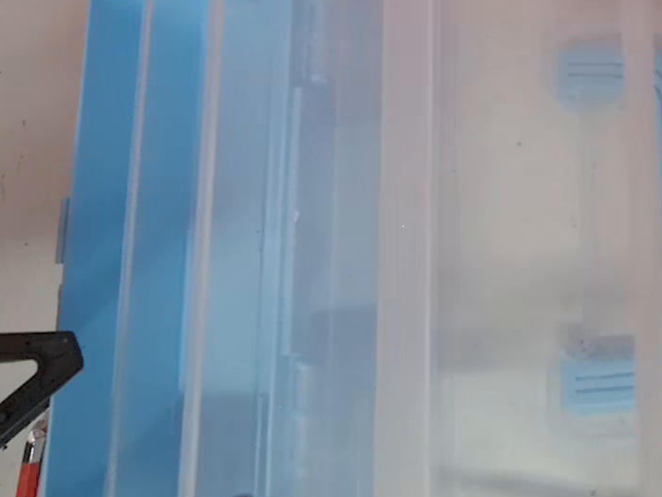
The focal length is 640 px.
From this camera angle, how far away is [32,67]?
547 millimetres

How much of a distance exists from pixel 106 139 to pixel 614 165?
0.229m

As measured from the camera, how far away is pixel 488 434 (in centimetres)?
25.9

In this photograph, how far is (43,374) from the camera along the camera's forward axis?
0.931 feet

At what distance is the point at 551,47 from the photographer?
0.246m

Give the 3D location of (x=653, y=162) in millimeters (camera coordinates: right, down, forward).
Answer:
(118, -29, 216)

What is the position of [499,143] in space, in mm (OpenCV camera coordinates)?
(71, -42, 261)

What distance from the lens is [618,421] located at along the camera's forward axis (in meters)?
0.224

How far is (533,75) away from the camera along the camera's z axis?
0.251m

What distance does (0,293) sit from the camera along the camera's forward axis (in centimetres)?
54.9

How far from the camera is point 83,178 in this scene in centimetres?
31.8

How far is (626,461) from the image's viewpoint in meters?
0.222

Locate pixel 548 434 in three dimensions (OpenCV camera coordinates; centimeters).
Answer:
(8.4, 6.6, 24.2)
